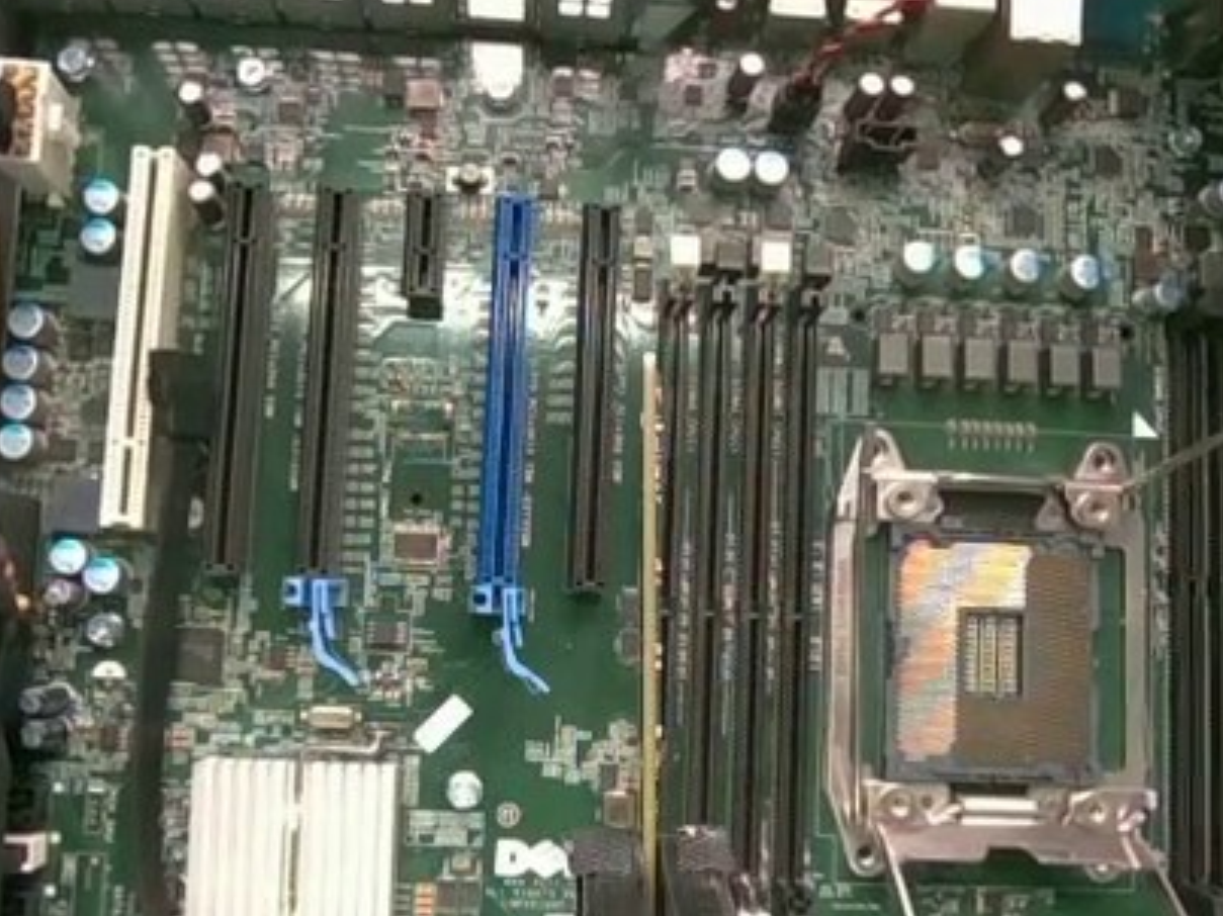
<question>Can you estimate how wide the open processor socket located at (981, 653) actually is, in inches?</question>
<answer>3.0</answer>
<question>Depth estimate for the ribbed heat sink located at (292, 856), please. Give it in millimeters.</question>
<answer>260</answer>
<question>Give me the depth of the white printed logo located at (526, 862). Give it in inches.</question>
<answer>10.6</answer>
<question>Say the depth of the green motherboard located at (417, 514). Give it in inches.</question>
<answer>10.8</answer>
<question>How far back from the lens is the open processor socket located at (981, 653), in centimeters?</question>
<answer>27.9</answer>
